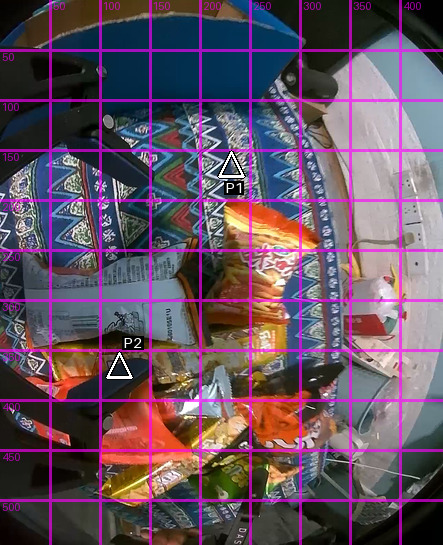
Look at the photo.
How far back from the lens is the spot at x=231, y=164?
16.9 cm.
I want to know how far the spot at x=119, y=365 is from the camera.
9.2 cm.
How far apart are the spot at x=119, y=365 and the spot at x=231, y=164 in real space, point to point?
17.6 cm.
